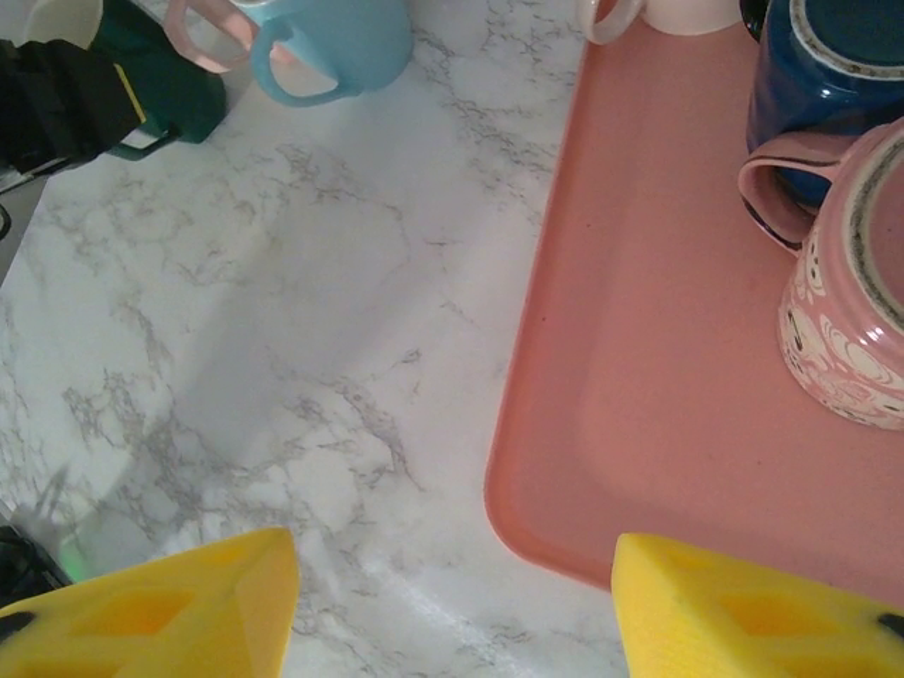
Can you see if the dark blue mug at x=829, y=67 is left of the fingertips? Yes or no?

No.

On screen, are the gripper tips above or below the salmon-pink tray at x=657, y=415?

Below.

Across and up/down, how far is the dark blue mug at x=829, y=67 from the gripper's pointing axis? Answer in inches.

right: 5; up: 3

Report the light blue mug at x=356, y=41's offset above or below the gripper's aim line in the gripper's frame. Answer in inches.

up: 4

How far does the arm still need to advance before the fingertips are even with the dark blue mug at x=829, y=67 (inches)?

5

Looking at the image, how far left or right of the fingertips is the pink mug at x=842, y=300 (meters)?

right: 0.10

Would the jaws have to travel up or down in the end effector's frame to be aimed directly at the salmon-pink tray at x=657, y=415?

down

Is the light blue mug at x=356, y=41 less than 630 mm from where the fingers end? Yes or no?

Yes.

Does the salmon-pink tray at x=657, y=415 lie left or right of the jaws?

right

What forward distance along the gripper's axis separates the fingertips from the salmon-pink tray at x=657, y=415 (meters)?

0.16

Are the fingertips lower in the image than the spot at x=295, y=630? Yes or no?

No.

